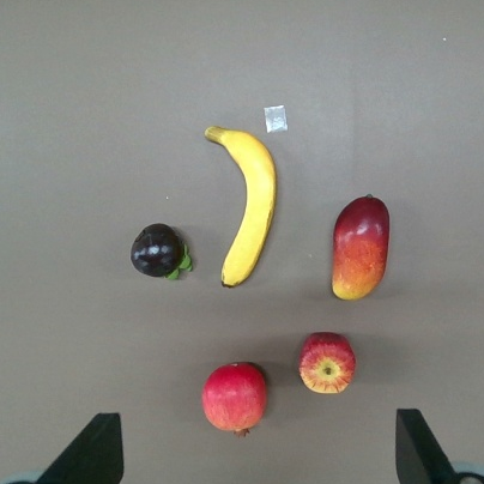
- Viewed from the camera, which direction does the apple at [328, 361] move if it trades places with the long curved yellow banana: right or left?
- left
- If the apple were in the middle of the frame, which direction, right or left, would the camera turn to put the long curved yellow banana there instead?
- left
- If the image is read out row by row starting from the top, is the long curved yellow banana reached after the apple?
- no
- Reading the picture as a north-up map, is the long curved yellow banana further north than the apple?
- yes
